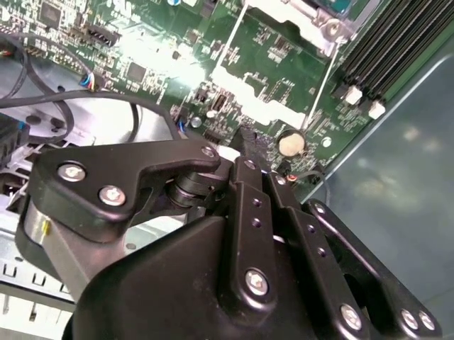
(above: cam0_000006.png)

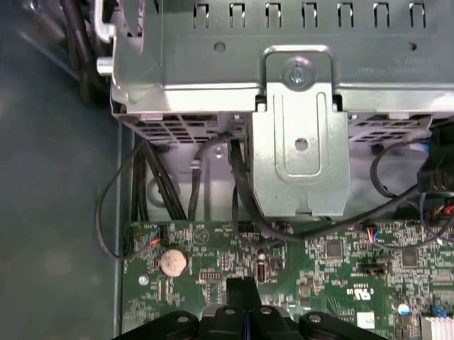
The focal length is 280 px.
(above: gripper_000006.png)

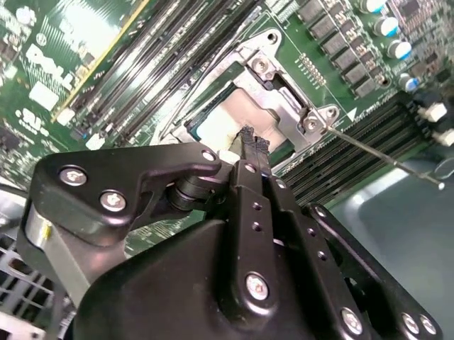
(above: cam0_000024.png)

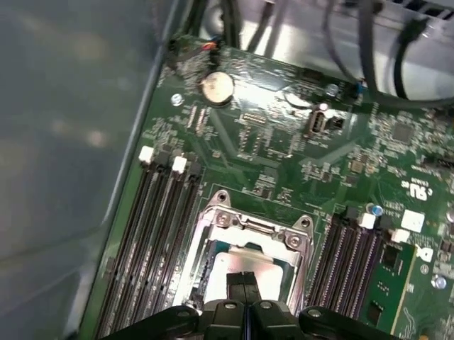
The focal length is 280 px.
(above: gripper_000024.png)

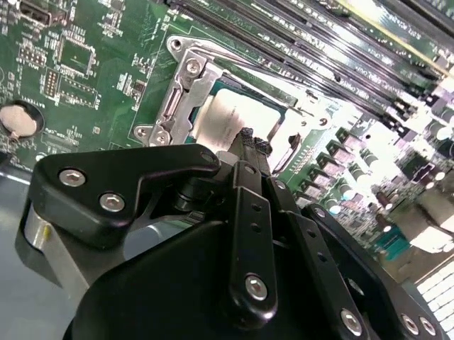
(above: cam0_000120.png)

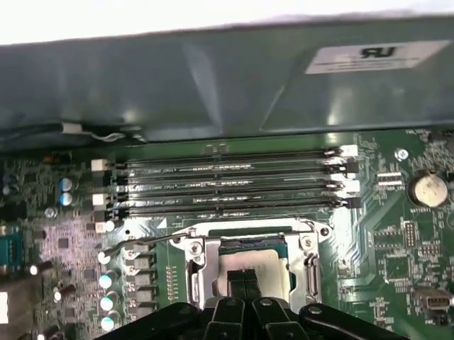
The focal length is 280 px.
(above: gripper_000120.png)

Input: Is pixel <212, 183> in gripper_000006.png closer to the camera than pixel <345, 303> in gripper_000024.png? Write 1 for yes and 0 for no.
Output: 0
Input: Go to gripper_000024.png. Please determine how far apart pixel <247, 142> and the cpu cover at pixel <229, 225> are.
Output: 55mm.
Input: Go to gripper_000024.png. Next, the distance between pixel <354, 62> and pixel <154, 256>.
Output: 190mm.
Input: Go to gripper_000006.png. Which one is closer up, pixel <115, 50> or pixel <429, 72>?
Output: Pixel <115, 50>.
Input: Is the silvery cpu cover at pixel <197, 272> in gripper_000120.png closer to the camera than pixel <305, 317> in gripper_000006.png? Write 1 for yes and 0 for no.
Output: 0
